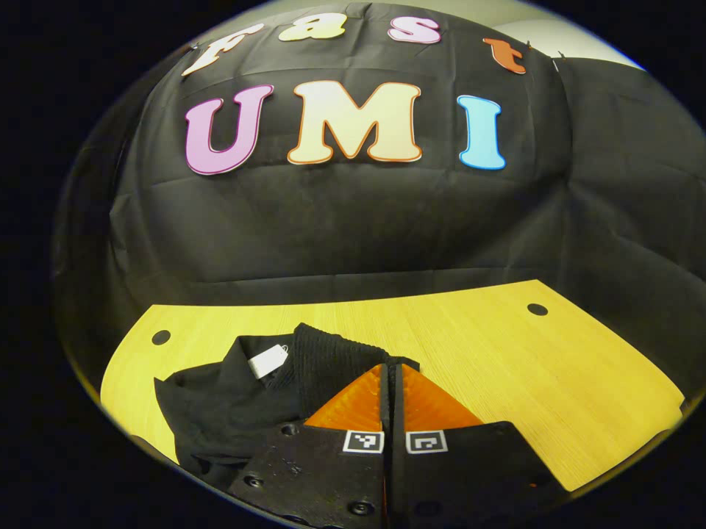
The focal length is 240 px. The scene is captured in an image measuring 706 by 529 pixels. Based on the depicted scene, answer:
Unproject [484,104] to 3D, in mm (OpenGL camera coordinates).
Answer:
(350, 544, -445)

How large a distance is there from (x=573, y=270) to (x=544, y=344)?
1.797 ft

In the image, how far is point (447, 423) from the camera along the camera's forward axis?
67 mm

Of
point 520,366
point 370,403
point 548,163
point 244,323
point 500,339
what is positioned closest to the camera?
point 370,403

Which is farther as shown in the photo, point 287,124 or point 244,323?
point 287,124

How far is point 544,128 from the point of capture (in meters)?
0.443

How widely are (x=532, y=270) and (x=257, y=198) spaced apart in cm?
90.0

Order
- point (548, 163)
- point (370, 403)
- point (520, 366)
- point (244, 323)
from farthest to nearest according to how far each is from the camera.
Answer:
point (548, 163), point (244, 323), point (520, 366), point (370, 403)

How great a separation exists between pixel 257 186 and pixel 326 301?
41.4 cm

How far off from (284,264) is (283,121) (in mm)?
447

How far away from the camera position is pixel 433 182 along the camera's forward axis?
54.4 cm

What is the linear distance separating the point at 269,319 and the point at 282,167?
41.6cm

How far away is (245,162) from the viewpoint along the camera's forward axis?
1.735 ft

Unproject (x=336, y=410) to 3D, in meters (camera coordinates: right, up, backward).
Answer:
(-0.011, -0.073, -0.085)

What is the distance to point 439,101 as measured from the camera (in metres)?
0.453

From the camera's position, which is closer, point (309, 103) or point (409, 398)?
point (409, 398)

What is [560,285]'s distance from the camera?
0.615 metres

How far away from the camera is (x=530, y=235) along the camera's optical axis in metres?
0.587

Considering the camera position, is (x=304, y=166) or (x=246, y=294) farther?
(x=246, y=294)

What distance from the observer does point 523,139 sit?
0.473 m

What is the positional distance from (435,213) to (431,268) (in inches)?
6.98

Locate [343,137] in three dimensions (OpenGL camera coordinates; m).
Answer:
(-0.040, 0.363, -0.508)

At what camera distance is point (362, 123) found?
492 millimetres
